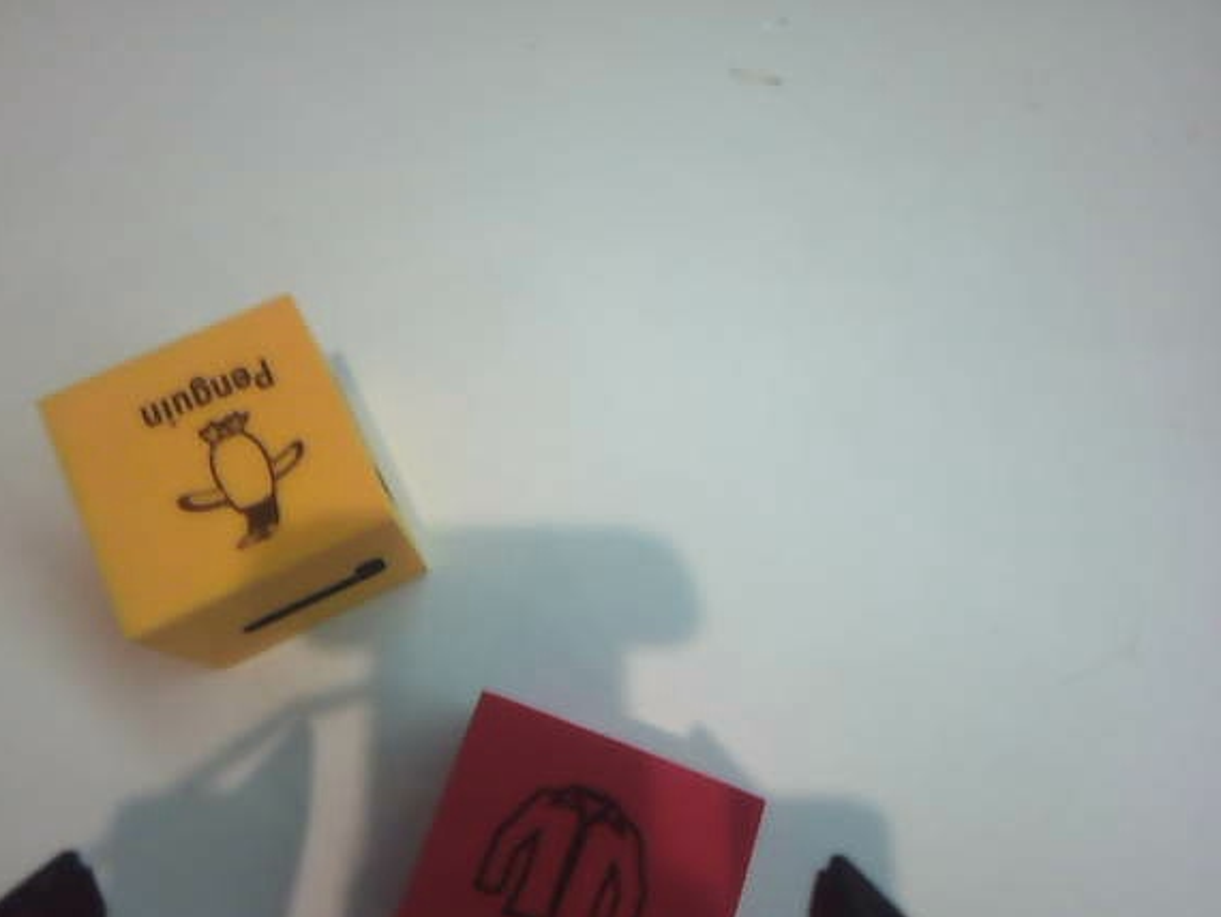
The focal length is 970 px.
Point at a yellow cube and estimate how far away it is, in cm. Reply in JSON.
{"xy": [238, 508], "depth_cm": 17.5}
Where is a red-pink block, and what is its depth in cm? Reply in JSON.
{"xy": [575, 888], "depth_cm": 15.5}
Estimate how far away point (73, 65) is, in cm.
26.2
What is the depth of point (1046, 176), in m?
0.246
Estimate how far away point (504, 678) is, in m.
0.215
